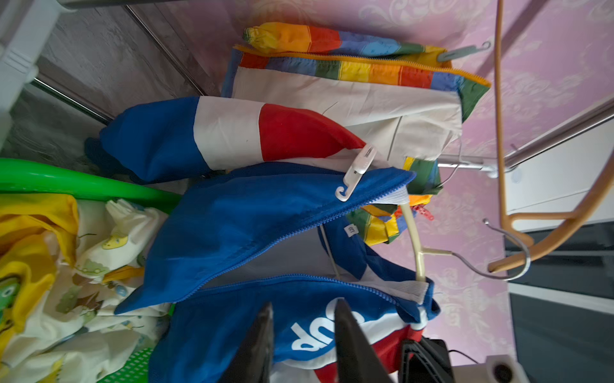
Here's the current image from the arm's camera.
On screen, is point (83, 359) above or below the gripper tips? below
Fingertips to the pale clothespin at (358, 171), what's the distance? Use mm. 135
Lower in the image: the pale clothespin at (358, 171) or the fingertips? the fingertips
